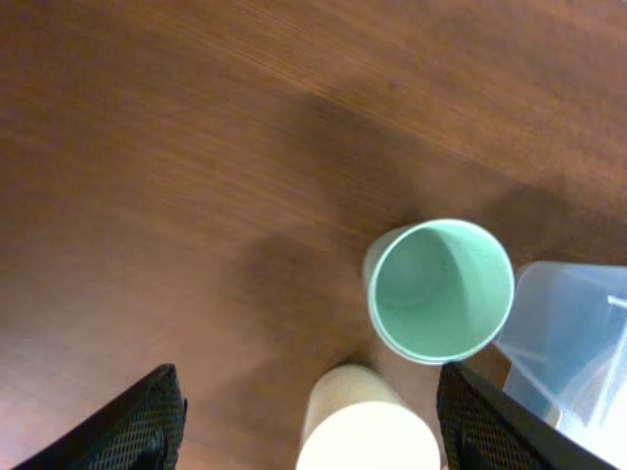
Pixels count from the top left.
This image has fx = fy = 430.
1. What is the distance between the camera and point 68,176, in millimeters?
approx. 292 millimeters
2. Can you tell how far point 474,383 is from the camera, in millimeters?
approx. 80 millimeters
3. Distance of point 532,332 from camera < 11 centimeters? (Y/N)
N
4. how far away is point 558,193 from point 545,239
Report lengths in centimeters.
approx. 3.5 centimeters
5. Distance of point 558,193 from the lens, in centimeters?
approx. 30.9 centimeters
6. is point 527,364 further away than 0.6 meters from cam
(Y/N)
N
